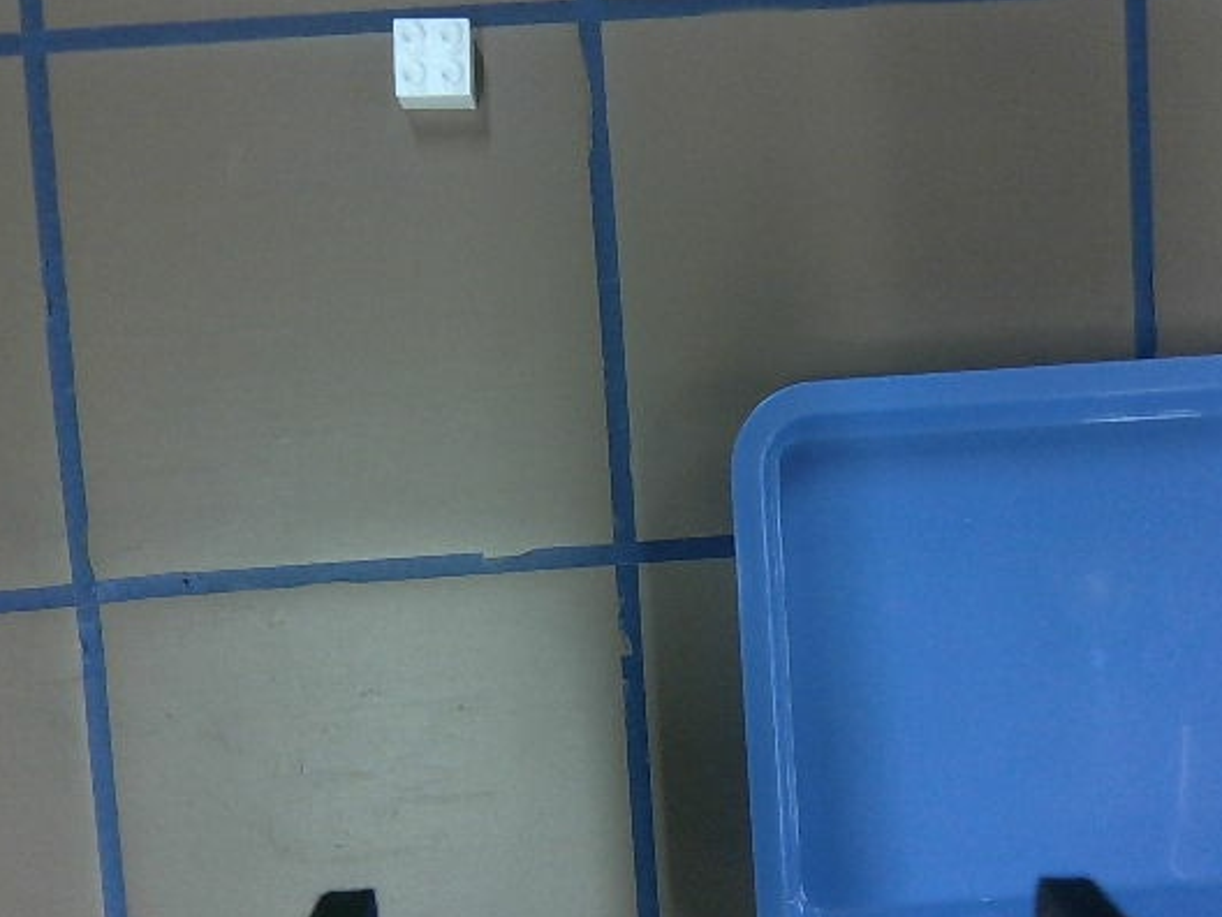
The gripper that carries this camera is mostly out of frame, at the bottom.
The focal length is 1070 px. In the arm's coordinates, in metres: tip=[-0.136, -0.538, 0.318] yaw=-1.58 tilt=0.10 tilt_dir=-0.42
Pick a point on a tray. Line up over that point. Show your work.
Tray: at (1042, 598)
Where the gripper would land: (619, 638)
Error right in the image: about 0.193 m
Error up in the image: about 0.013 m
Image right, in the arm's axes = (cos(yaw), sin(yaw)) = (cos(-1.58), sin(-1.58)) = (-0.009, -1.000)
Image up, in the arm's axes = (-sin(yaw), cos(yaw)) = (1.000, -0.009)
Move = error right * image right + error up * image up = 0.193 * (-0.009, -1.000) + 0.013 * (1.000, -0.009) = (0.011, -0.193) m
Target = tip + move = (-0.136, -0.538) + (0.011, -0.193) = (-0.125, -0.731) m
Distance to move = sqrt(0.011^2 + (-0.193)^2) = 0.193 m
Lined up before the move (within 0.02 m)? 0.193 >= 0.02, so no
